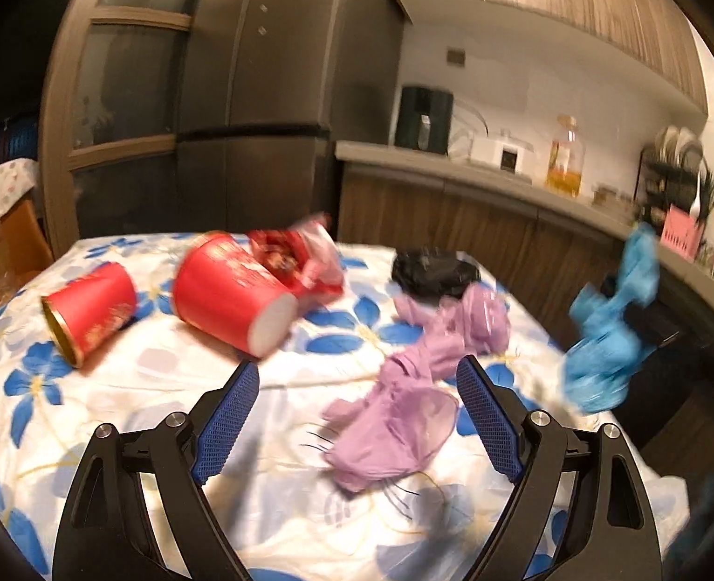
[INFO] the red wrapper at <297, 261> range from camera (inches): 9.5
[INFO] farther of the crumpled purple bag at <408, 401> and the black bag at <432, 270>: black bag
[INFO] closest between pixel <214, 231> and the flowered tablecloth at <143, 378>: flowered tablecloth at <143, 378>
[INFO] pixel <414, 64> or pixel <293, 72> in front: pixel <293, 72>
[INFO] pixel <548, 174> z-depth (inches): 35.1
